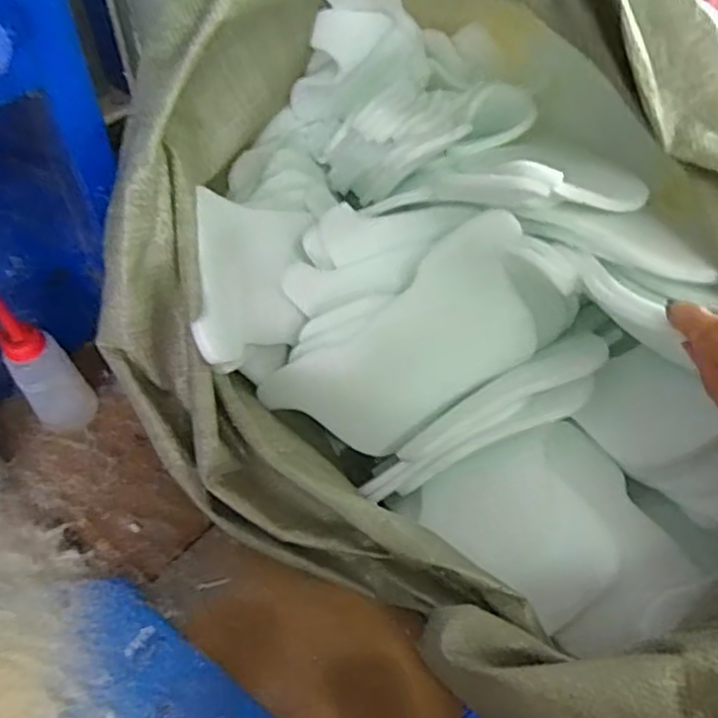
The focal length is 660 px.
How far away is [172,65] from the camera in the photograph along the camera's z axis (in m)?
0.426

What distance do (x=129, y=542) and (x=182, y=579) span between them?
0.196 feet

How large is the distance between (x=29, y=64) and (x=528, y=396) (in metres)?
0.416

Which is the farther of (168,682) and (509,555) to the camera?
(509,555)

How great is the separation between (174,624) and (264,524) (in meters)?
0.109

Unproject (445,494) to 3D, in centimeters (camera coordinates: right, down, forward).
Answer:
(7.2, 11.6, 55.1)

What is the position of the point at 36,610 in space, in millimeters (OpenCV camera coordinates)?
(-248, 194, 472)

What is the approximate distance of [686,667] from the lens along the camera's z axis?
33.8 cm

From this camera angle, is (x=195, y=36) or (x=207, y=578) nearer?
(x=195, y=36)

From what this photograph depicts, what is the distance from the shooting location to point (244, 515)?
0.462 m

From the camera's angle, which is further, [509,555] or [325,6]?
[325,6]

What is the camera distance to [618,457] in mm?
520

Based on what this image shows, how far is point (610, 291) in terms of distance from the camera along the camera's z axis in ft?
1.554

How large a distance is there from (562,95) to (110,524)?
0.563m

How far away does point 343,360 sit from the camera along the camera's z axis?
0.576 m

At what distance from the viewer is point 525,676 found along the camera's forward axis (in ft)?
1.184

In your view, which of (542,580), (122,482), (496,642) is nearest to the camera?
(496,642)

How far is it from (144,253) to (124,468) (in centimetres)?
21.2

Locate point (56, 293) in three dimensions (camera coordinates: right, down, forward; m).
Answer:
(-0.280, -0.058, 0.599)

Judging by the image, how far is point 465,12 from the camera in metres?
0.649

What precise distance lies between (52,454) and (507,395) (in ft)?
1.316

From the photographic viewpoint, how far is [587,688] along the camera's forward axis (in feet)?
1.146

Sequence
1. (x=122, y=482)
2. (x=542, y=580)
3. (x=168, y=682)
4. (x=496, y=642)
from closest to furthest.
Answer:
1. (x=496, y=642)
2. (x=168, y=682)
3. (x=542, y=580)
4. (x=122, y=482)
